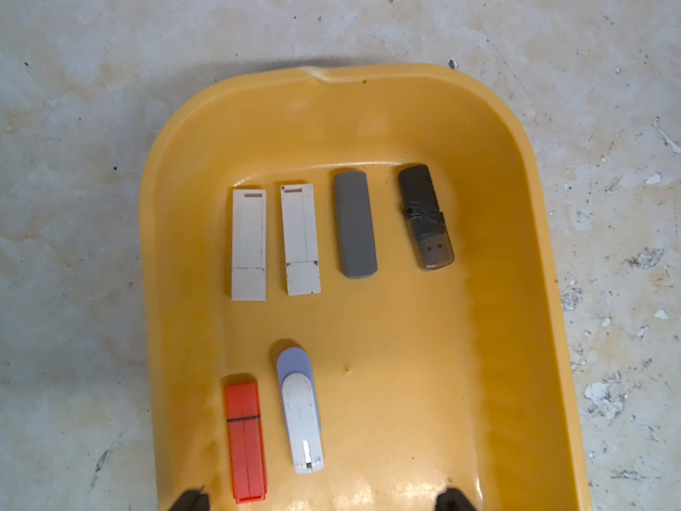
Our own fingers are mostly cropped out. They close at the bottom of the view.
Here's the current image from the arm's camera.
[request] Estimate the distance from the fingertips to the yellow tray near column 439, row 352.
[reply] 14.4 centimetres
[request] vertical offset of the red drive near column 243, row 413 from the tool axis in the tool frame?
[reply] Down by 6.6 centimetres
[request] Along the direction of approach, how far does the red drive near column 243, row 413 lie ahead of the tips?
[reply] 9.6 centimetres
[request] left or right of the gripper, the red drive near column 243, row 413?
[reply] Left
